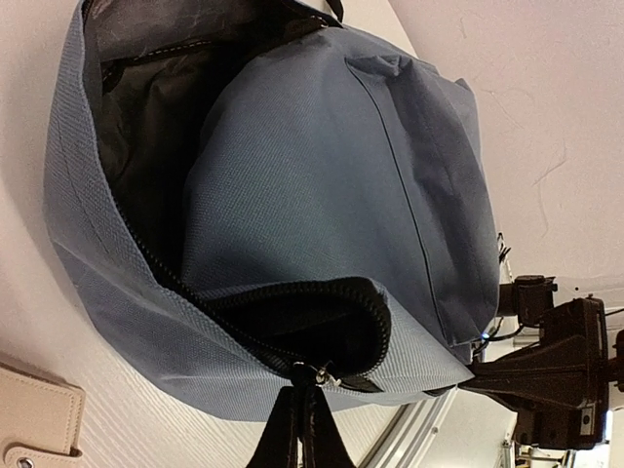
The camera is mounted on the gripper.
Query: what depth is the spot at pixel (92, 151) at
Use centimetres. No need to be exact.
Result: Somewhere near 8 cm.
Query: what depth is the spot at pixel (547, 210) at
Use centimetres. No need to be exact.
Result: Somewhere near 57 cm.
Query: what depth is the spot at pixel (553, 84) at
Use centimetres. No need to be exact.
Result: Somewhere near 46 cm.
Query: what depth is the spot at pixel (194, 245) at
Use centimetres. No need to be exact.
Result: Somewhere near 14 cm.
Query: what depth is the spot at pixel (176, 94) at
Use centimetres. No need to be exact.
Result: Somewhere near 23 cm.
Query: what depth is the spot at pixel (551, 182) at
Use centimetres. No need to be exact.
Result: Somewhere near 55 cm.
